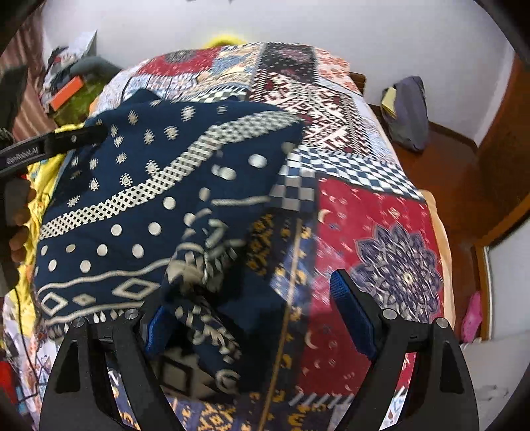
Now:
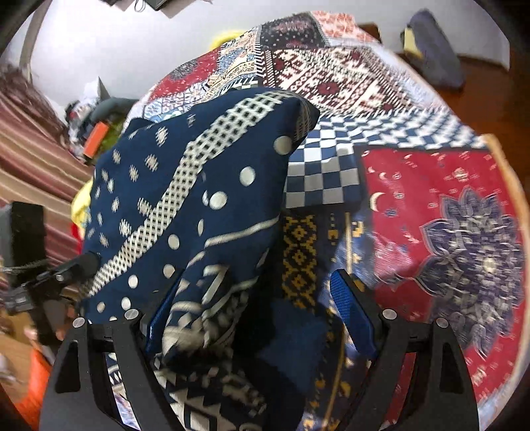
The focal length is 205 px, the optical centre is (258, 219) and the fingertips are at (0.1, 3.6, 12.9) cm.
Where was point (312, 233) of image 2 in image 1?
[269, 229]
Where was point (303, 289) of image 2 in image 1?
[256, 271]
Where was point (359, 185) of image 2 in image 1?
[313, 202]
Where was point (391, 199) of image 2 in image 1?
[336, 217]
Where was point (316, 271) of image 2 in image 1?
[267, 259]
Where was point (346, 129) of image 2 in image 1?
[310, 157]
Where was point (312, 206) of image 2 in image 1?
[272, 208]
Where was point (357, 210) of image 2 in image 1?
[308, 219]
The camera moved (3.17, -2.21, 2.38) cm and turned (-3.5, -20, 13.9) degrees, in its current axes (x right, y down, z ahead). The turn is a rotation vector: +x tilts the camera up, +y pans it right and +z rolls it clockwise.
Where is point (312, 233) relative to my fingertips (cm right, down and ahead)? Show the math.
Match in image 1: (269, 229)
Lens distortion: small
With the camera's turn undone = (269, 229) rotated by (3.5, 20, -13.9) degrees = (345, 204)
Disparity in x = 345 - 312 = 33 px
Pixels from centre = 345 - 258 = 87 px
Depth = (focal length · move right - pixels from centre · move ahead) / disparity = (205 · 3.17 - 87 · 2.38) / 33 = (649.85 - 207.06) / 33 = 442.79 / 33 = 13.4 cm
Right of the camera = (x - centre x) · depth / focal length = (312 - 258) · 13.4 / 205 = 3.5 cm
Down from the camera = (y - centre y) · depth / focal length = (233 - 219) · 13.4 / 205 = 0.9 cm
From the fingertips = (right, down, depth) - fingertips = (3.5, 0.9, 13.4) - (0.1, 3.6, 12.9) = (3.4, -2.7, 0.5) cm
Between the fingers? no
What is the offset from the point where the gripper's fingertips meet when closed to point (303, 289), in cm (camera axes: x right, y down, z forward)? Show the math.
Match in image 1: (256, 271)
Lens distortion: small
With the camera's turn undone = (256, 271) rotated by (3.5, 20, -13.9) degrees = (341, 251)
Disparity in x = 341 - 303 = 38 px
Pixels from centre = 341 - 258 = 83 px
Depth = (focal length · move right - pixels from centre · move ahead) / disparity = (205 · 3.17 - 83 · 2.38) / 38 = (649.85 - 197.54) / 38 = 452.31 / 38 = 11.9 cm
Right of the camera ≈ 2.8 cm
Down from the camera ≈ 4.4 cm
From the fingertips = (right, down, depth) - fingertips = (2.8, 4.4, 11.9) - (0.1, 3.6, 12.9) = (2.7, 0.8, -1.0) cm
Between the fingers? maybe
